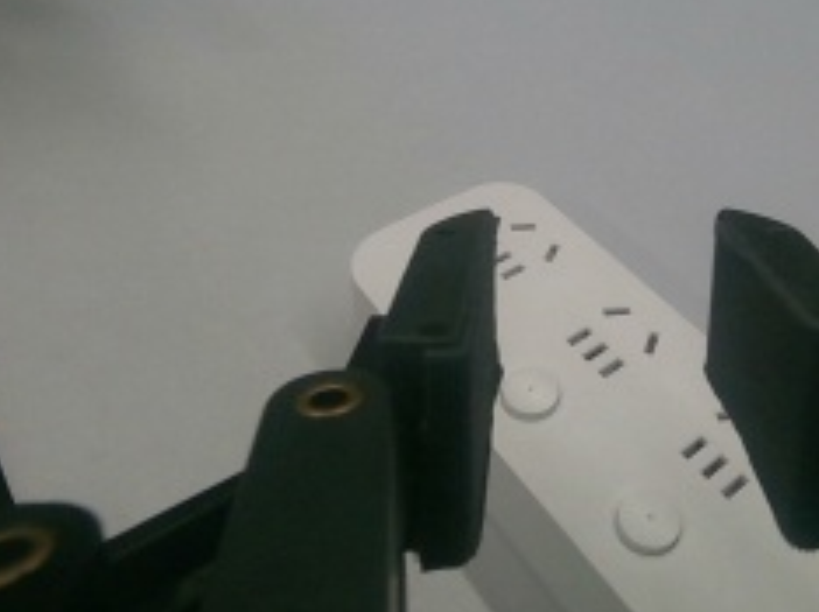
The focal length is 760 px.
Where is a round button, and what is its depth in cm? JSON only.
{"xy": [652, 526], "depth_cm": 16.7}
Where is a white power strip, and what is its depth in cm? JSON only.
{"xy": [621, 477], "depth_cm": 17.6}
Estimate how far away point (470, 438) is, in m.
0.078
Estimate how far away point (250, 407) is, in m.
0.218
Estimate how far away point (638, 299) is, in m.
0.215
